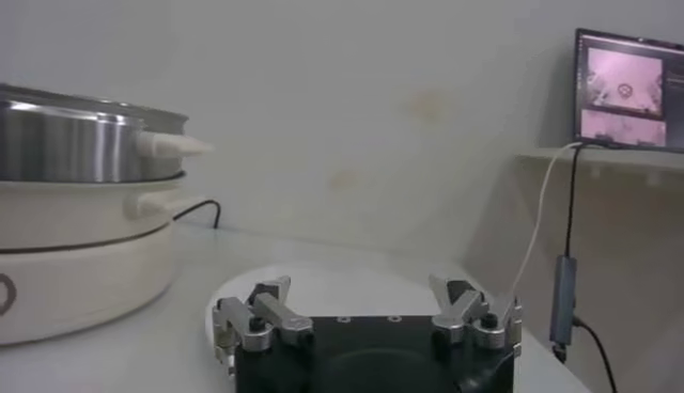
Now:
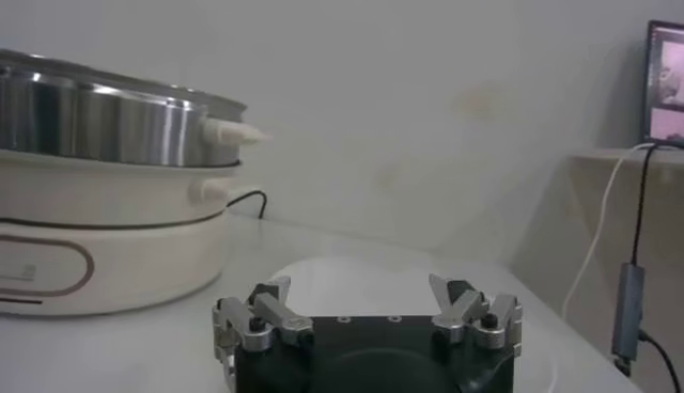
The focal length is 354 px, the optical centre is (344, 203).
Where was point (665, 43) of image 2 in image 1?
[590, 49]
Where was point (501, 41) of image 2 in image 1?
[445, 47]
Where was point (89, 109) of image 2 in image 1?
[7, 128]
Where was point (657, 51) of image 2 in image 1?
[584, 57]
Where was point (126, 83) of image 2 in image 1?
[50, 99]
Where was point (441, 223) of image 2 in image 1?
[396, 224]
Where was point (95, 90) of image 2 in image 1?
[14, 107]
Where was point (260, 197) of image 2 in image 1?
[213, 206]
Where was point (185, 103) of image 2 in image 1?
[118, 117]
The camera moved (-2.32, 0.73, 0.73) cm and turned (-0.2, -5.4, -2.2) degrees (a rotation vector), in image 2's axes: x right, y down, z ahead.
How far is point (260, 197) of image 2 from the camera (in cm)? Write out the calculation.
Match in image 1: (213, 206)
Lens distortion: small
Corrected for the turn = (213, 206) rotated by (0.2, 5.4, 2.2) degrees = (250, 200)
Parallax in x = 250 − 260 = -10 px
Pixels from centre = 250 − 344 = -94 px
Depth = (focal length × move right − pixels from centre × move ahead) ÷ parallax = (354 × (-2.32) − (-94) × 0.73) ÷ (-10) = (-821.28 − (-68.62)) ÷ (-10) = -752.66 ÷ (-10) = 75.3 cm
